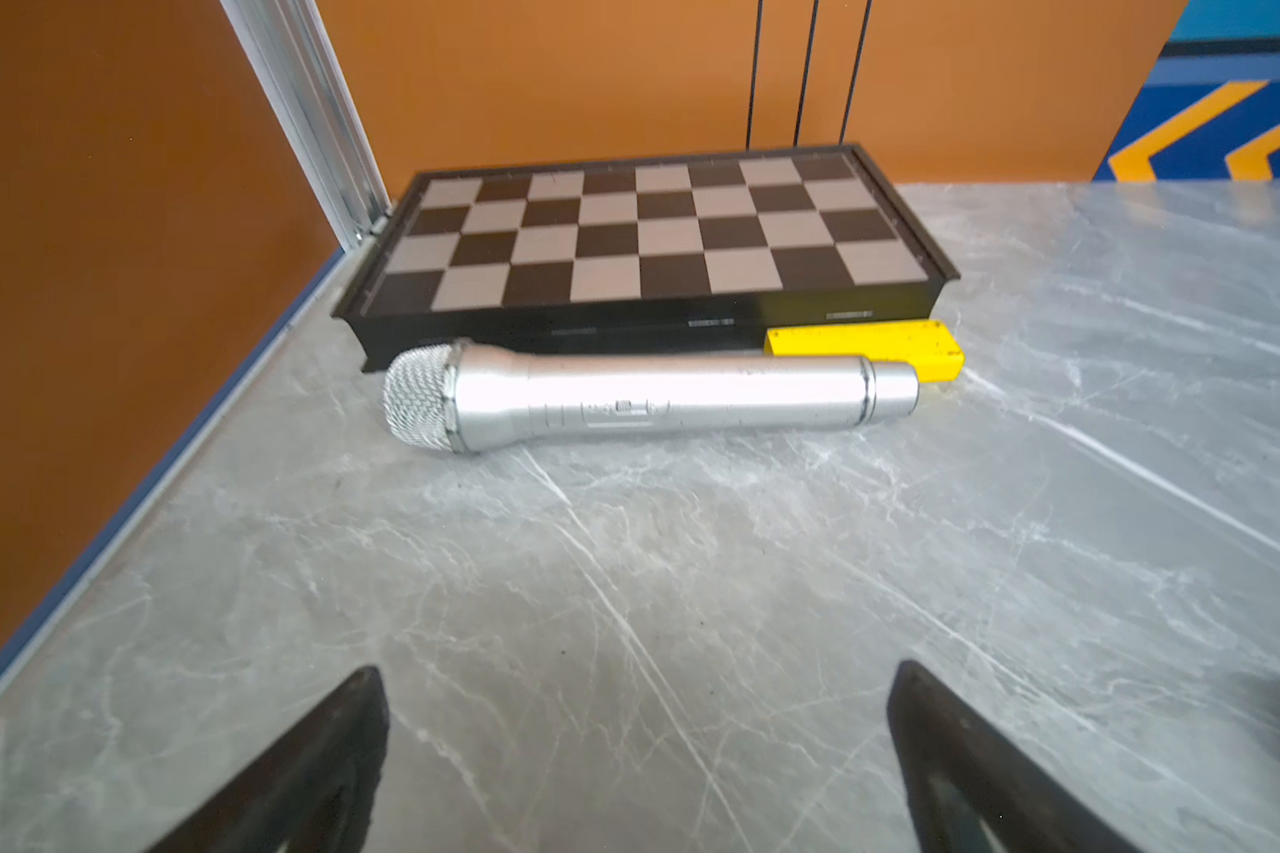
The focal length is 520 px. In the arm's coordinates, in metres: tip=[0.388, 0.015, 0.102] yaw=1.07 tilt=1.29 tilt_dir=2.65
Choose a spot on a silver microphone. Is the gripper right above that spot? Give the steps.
Silver microphone: pixel (638, 399)
Spot straight below the gripper: (650, 802)
Error right in the image ≈ -0.002 m
Error up in the image ≈ 0.127 m
Image right, in the arm's axes = (cos(yaw), sin(yaw)) = (cos(1.07), sin(1.07)) = (0.480, 0.877)
Image up, in the arm's axes = (-sin(yaw), cos(yaw)) = (-0.877, 0.480)
Move = error right × image right + error up × image up = -0.002 × (0.480, 0.877) + 0.127 × (-0.877, 0.480) = (-0.112, 0.059) m
Target = tip + move = (0.388, 0.015) + (-0.112, 0.059) = (0.276, 0.074) m
Distance to move = √((-0.112)² + 0.059²) = 0.127 m
Lined up (within 0.02 m)? 0.127 ≥ 0.02, so no
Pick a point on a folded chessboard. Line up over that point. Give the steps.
Folded chessboard: pixel (638, 227)
Spot straight below the gripper: (650, 802)
Error right in the image ≈ -0.003 m
Error up in the image ≈ 0.251 m
Image right, in the arm's axes = (cos(yaw), sin(yaw)) = (cos(1.07), sin(1.07)) = (0.480, 0.877)
Image up, in the arm's axes = (-sin(yaw), cos(yaw)) = (-0.877, 0.480)
Move = error right × image right + error up × image up = -0.003 × (0.480, 0.877) + 0.251 × (-0.877, 0.480) = (-0.222, 0.118) m
Target = tip + move = (0.388, 0.015) + (-0.222, 0.118) = (0.166, 0.133) m
Distance to move = √((-0.222)² + 0.118²) = 0.251 m
Lined up before the move (within 0.02 m)? 0.251 ≥ 0.02, so no
